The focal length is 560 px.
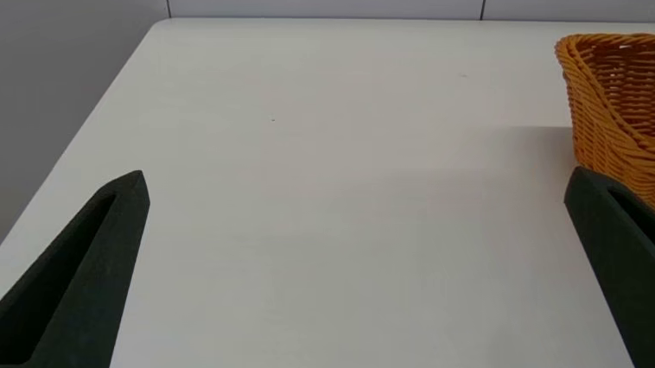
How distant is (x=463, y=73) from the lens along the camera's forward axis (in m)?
0.588

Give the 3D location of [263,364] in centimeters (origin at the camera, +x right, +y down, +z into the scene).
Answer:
(-3.7, 10.3, 31.1)

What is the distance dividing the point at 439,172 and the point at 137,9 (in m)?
0.442

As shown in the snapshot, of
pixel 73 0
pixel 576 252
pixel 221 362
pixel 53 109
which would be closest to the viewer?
pixel 221 362

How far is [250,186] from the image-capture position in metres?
0.435

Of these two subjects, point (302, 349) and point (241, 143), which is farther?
point (241, 143)

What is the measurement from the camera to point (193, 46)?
62.0 cm

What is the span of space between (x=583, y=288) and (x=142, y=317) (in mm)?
283

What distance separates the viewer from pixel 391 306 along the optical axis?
347mm

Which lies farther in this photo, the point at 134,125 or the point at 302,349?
the point at 134,125

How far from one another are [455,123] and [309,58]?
183mm

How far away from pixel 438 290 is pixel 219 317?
0.460 feet

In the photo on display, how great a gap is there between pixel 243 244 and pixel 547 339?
205 mm

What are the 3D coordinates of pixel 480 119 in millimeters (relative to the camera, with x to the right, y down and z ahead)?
(141, -59, 522)

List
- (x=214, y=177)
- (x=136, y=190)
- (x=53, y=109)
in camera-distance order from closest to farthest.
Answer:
(x=136, y=190) → (x=214, y=177) → (x=53, y=109)

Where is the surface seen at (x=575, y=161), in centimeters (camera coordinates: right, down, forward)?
(21.0, -1.8, 47.4)

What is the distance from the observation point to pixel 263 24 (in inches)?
26.42

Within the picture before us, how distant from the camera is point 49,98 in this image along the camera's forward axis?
76.2cm

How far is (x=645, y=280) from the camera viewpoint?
0.095 metres

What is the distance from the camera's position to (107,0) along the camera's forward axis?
2.219ft

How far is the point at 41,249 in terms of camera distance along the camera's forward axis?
1.219ft

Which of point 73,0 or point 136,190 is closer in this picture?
point 136,190

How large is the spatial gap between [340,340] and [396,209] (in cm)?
12.6
